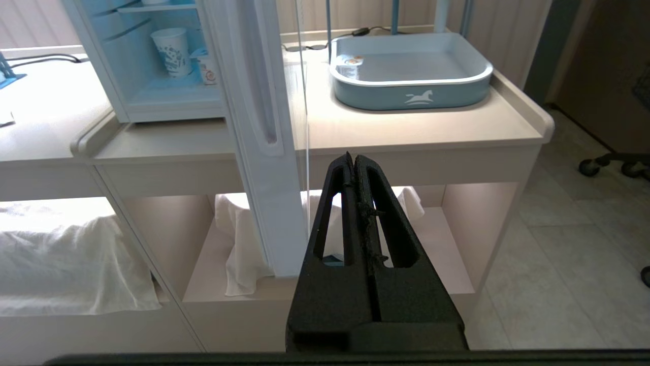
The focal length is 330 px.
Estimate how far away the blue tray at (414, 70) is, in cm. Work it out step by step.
Real span: about 33.7 cm
Endpoints: (329, 74), (492, 68)
Span in pixels = sqrt((492 - 329)^2 + (74 - 68)^2) = 163 px
Depth = focal length * real span / span in pixels = 330 * 33.7 / 163 = 68.2 cm
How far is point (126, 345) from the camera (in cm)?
105.0
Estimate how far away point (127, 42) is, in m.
0.647
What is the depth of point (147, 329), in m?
0.992
